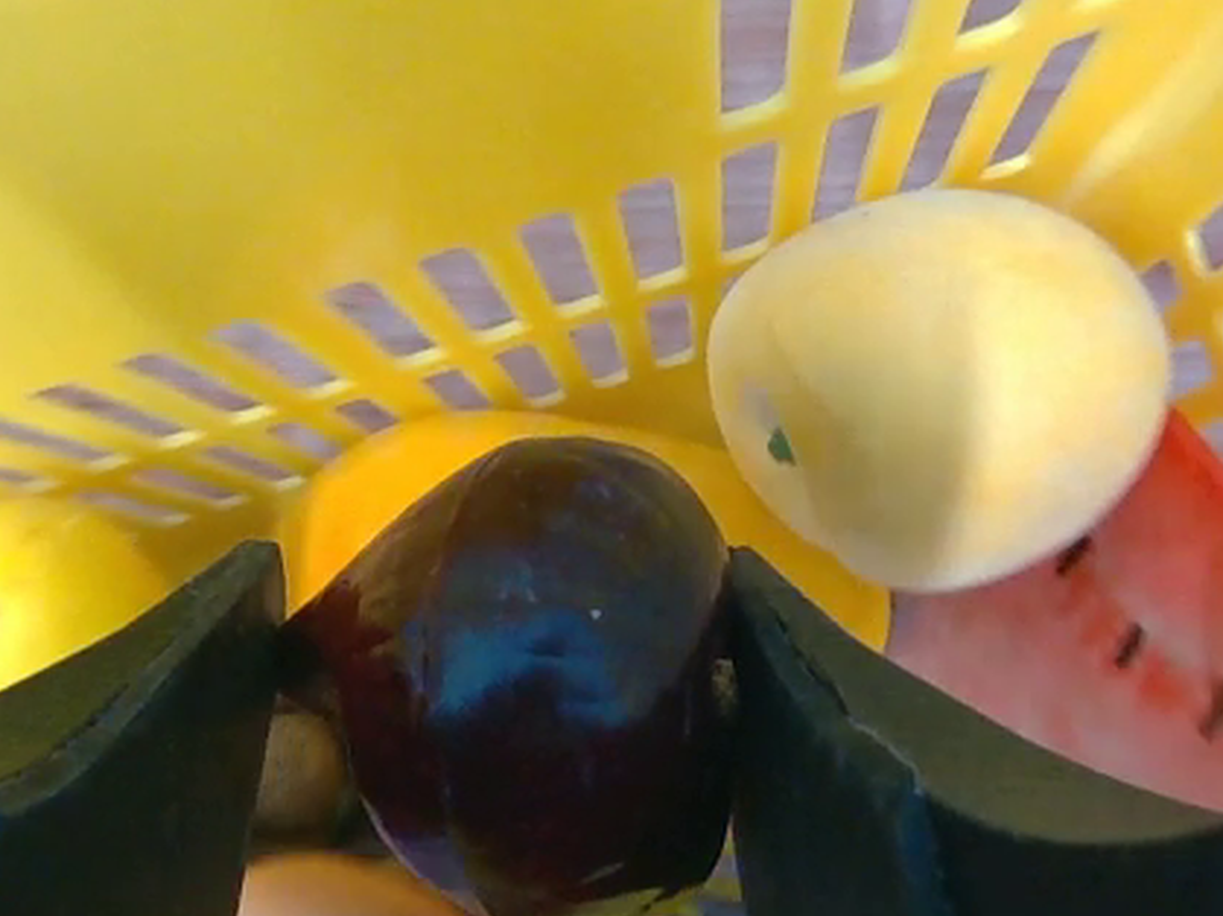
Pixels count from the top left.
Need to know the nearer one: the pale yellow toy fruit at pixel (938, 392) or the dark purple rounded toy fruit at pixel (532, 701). dark purple rounded toy fruit
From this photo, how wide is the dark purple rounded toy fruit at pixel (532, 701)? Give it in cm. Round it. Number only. 4
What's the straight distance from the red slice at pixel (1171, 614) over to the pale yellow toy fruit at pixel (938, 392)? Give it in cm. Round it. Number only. 5
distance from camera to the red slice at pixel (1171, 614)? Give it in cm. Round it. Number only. 16
